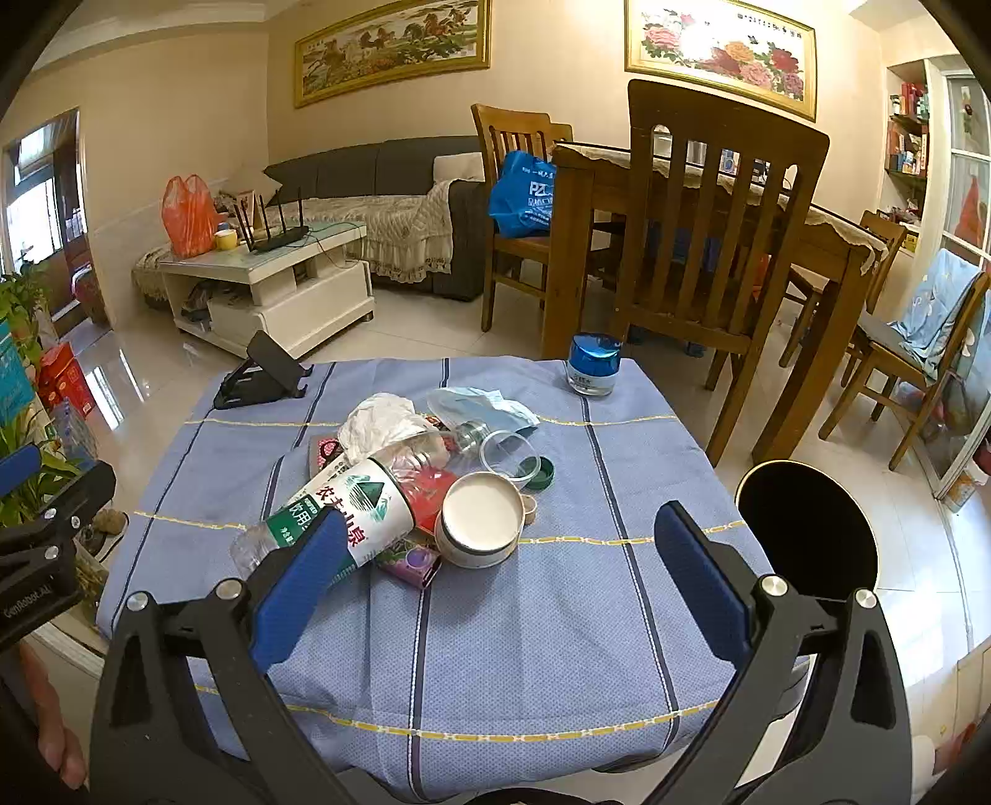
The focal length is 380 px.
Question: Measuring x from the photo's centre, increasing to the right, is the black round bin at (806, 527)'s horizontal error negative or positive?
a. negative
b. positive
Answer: b

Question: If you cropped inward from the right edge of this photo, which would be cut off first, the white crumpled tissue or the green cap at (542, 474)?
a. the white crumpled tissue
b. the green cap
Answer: b

